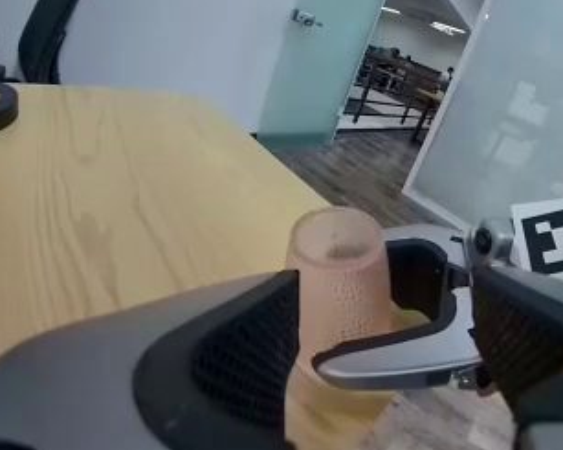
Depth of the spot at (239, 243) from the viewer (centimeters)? 28.5 centimeters.
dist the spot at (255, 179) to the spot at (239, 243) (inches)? 4.9 inches.
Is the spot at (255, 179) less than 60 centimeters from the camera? Yes.
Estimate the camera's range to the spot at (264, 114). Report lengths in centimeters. 193.6 centimeters.
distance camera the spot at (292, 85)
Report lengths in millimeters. 1881 millimeters.
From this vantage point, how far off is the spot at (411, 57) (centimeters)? 312.7 centimeters.
